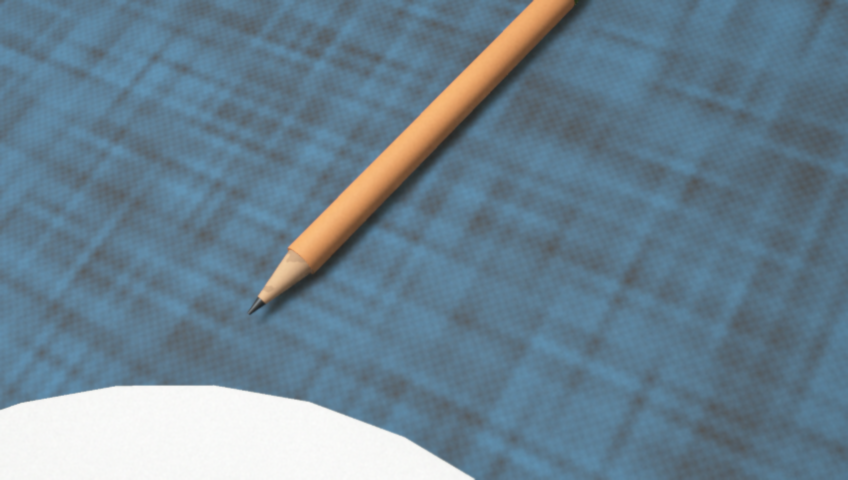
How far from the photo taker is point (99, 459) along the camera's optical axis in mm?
206

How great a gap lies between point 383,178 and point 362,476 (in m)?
0.075

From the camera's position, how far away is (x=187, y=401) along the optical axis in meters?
0.207

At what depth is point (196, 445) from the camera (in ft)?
0.667

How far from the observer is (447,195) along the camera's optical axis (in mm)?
240

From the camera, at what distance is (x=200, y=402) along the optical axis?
0.207m

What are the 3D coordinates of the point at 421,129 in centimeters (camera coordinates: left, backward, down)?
(0.1, -24.1, -2.7)

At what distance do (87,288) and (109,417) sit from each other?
0.046m

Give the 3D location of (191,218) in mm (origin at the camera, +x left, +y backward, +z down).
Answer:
(59, -249, -5)

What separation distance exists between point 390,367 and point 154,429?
52mm

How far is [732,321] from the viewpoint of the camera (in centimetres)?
21.1

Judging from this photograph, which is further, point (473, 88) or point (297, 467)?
point (473, 88)

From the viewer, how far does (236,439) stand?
0.663 ft

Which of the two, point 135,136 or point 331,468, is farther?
point 135,136

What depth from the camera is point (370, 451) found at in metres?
0.195

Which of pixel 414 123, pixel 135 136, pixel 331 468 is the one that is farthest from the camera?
pixel 135 136

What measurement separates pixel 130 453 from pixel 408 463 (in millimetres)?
60

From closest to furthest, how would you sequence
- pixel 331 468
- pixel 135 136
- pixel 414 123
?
pixel 331 468, pixel 414 123, pixel 135 136

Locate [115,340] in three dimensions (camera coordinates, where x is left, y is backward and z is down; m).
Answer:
(0.074, -0.235, 0.024)

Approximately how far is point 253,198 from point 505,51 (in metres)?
0.074

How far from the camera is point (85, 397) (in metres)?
0.212

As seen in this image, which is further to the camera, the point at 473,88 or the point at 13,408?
the point at 473,88

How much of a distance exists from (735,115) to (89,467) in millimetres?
168
